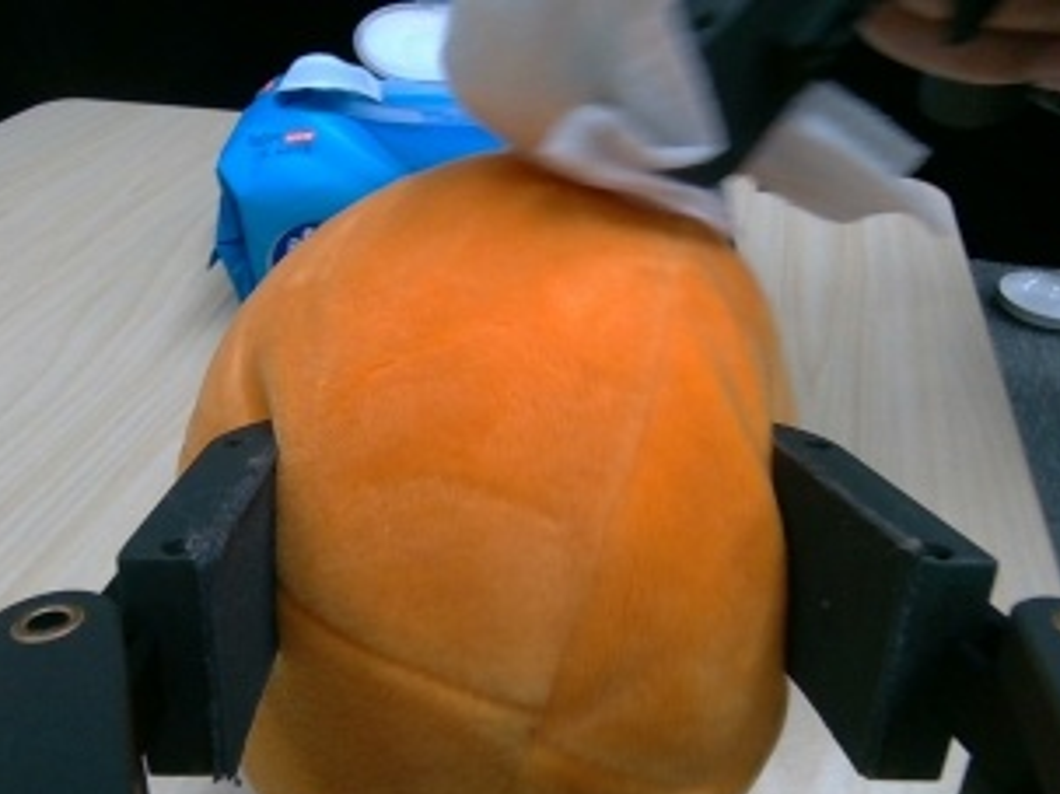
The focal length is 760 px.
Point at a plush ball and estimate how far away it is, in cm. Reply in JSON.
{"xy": [502, 348], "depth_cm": 7.7}
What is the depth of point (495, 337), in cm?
7.8
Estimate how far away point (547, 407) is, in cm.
7.5
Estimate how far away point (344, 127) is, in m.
0.294
